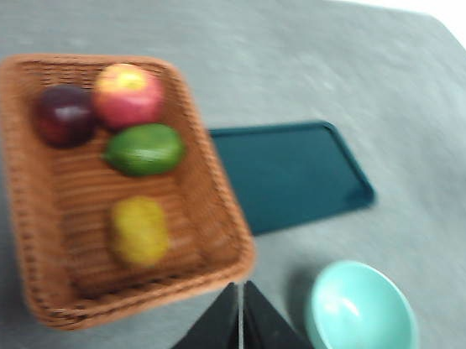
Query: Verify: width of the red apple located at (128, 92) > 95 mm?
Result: nope
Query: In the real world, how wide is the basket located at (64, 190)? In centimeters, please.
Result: 19.7
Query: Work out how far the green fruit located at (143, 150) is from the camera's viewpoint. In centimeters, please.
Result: 39.3
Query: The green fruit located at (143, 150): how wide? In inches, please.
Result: 2.1
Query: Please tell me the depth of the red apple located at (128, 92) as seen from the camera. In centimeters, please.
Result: 40.0
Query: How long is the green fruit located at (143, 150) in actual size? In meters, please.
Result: 0.084
